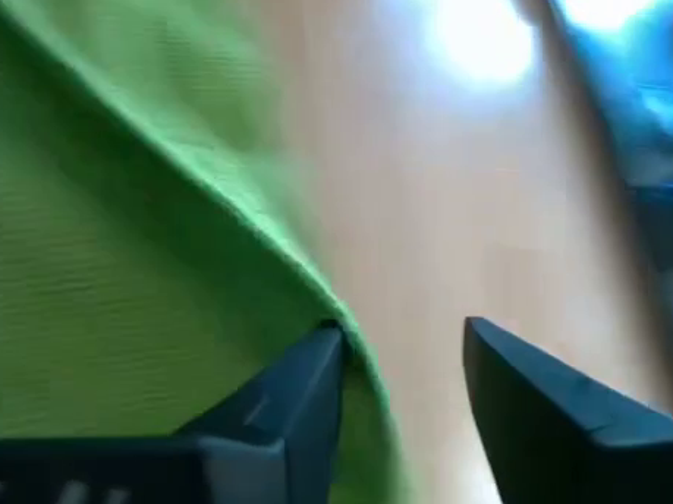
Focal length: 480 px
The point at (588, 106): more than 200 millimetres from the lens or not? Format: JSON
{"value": true}

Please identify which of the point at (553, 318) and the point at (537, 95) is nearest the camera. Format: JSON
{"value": "point at (553, 318)"}

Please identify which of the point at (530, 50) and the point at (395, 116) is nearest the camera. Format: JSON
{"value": "point at (395, 116)"}

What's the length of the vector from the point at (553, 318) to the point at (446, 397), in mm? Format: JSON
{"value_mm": 91}

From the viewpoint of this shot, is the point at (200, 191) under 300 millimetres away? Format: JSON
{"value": true}

